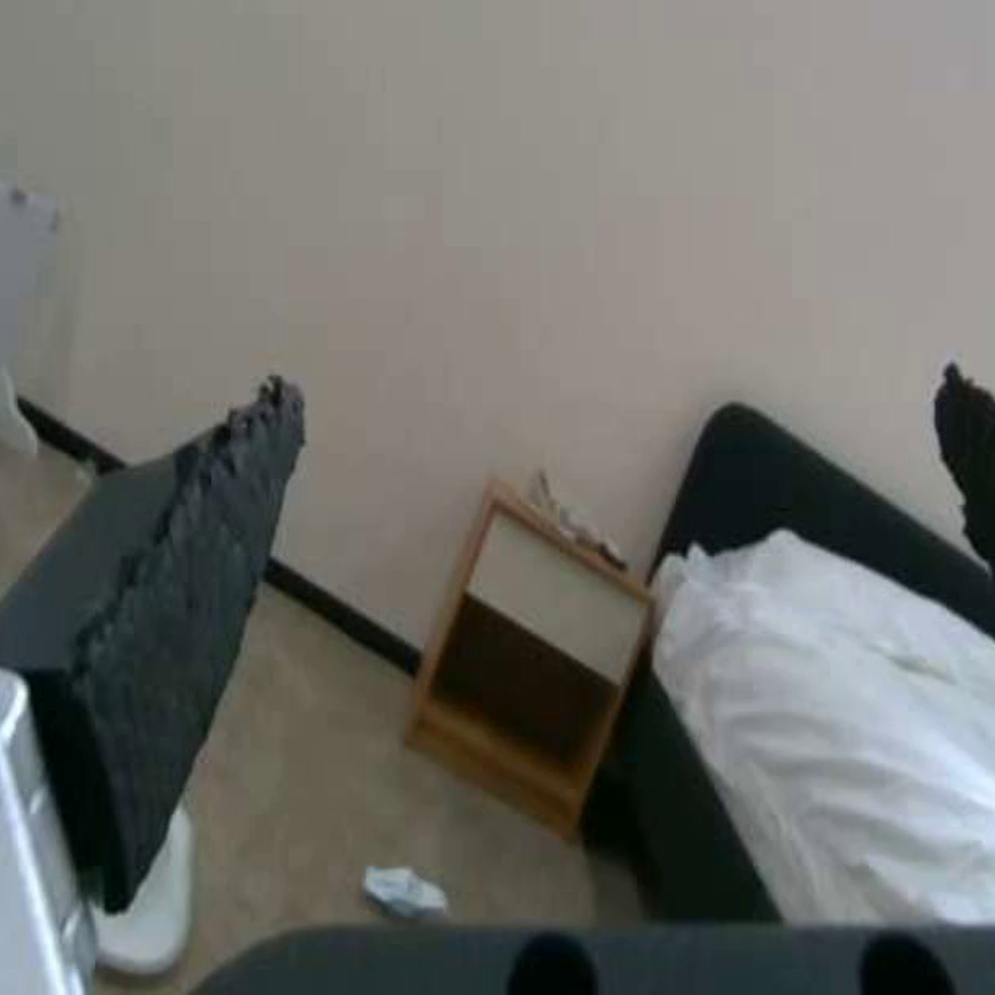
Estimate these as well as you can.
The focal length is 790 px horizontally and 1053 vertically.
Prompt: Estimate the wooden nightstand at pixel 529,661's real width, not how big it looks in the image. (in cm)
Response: 41

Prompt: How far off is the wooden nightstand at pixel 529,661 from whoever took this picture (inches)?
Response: 68

